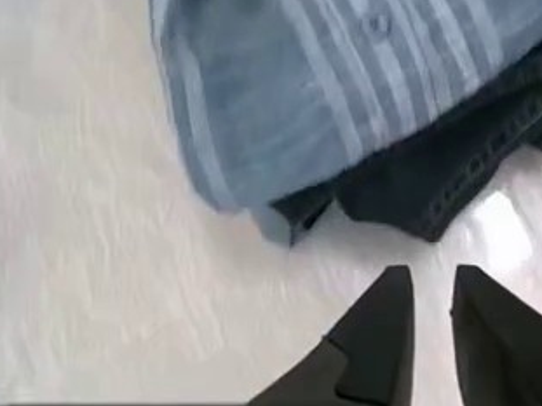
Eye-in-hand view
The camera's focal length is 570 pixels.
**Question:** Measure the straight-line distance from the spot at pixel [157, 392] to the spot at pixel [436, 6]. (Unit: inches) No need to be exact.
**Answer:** 13 inches

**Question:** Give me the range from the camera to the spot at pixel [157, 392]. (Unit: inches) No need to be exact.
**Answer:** 17 inches

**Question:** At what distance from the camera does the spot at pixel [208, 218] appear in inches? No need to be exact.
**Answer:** 17 inches

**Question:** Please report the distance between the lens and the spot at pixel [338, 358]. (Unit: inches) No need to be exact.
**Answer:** 3 inches

